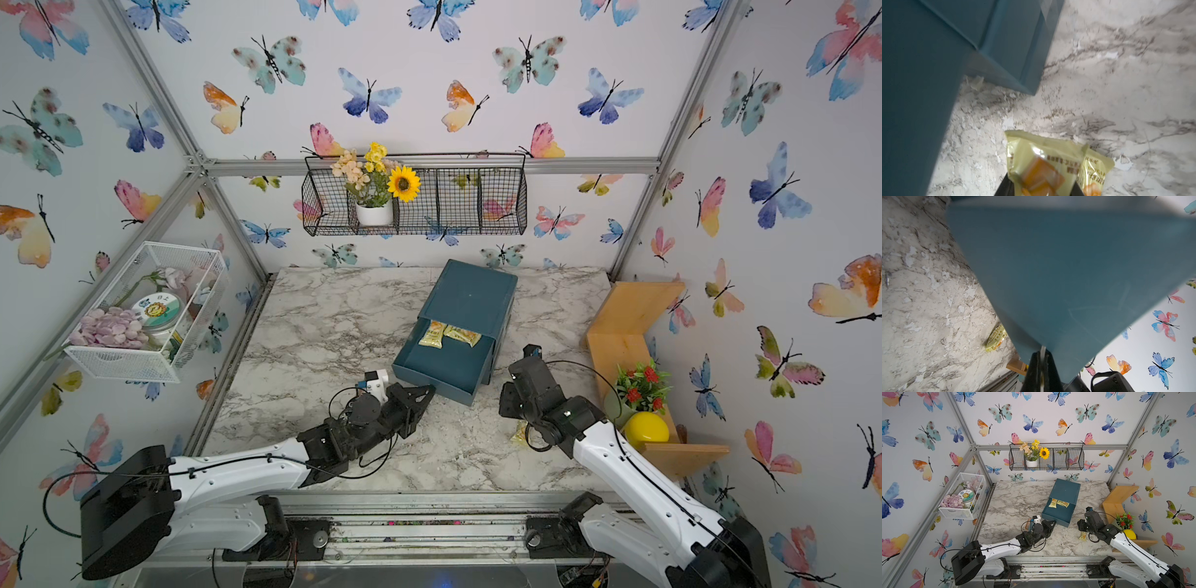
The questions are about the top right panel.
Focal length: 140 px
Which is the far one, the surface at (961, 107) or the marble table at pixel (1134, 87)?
The surface at (961, 107)
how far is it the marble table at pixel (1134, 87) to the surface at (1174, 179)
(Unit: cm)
12.0 centimeters
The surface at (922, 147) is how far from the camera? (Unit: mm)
80 millimeters
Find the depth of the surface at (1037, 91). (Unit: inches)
9.6 inches
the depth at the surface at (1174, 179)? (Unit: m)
0.177 meters
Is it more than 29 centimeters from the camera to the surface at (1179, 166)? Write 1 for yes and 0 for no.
0
